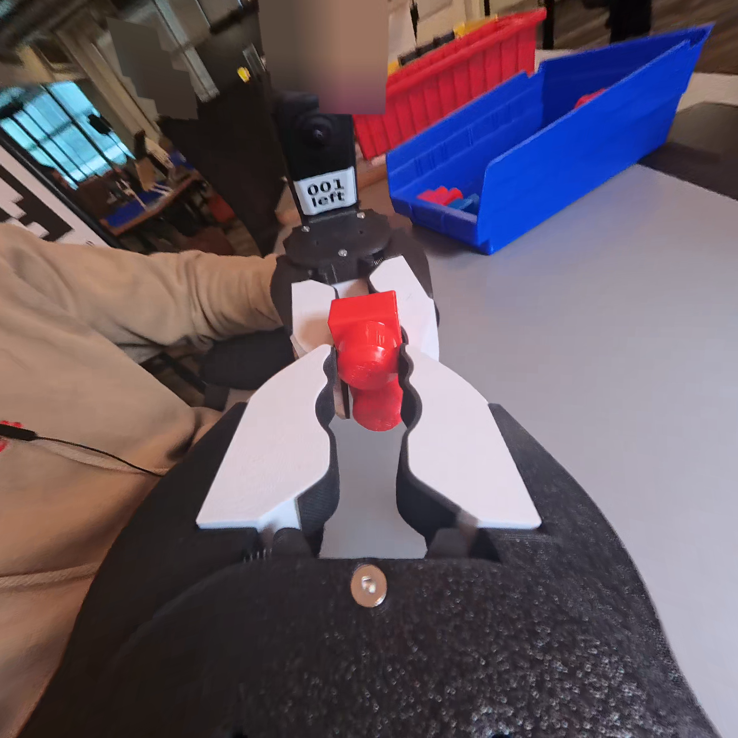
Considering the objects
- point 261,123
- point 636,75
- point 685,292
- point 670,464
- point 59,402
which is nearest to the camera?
point 670,464

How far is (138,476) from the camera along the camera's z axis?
292mm

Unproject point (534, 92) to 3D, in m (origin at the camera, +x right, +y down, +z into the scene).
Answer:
(0.252, -0.421, 0.472)

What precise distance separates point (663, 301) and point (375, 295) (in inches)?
10.10

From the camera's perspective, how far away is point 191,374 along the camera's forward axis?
2.668 feet

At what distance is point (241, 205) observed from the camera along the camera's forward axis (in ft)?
3.67

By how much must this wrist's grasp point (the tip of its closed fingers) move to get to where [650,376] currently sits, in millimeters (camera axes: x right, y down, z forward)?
(196, 14, 70)

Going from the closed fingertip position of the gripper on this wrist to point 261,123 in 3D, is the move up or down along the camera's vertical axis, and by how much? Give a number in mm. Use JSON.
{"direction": "up", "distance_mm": 920}

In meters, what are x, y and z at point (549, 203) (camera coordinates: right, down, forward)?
(0.208, -0.190, 0.356)

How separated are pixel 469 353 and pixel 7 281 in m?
0.42

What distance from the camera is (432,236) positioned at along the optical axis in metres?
0.45

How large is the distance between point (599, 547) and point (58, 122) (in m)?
7.32

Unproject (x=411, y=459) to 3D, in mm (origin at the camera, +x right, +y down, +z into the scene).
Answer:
(10, 22, 76)

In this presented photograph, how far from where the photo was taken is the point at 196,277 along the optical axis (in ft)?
1.28

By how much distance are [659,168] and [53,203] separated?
0.96 metres

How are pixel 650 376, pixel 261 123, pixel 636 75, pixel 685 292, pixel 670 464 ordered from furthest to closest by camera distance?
1. pixel 261 123
2. pixel 636 75
3. pixel 685 292
4. pixel 650 376
5. pixel 670 464

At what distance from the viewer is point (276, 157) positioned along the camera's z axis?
1.20 meters

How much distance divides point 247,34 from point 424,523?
22.656 ft

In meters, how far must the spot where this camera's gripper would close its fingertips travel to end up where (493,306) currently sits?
0.22

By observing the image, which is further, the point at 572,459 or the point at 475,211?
the point at 475,211

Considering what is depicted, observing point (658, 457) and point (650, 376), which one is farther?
point (650, 376)

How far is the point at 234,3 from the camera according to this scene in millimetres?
4613

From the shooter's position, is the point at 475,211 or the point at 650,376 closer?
the point at 650,376

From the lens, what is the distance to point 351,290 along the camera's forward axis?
21.3cm

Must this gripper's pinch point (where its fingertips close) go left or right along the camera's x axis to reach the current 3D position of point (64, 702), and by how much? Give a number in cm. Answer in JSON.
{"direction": "left", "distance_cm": 4.0}

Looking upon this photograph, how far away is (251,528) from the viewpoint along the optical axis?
0.203 feet

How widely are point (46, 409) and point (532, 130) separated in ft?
2.38
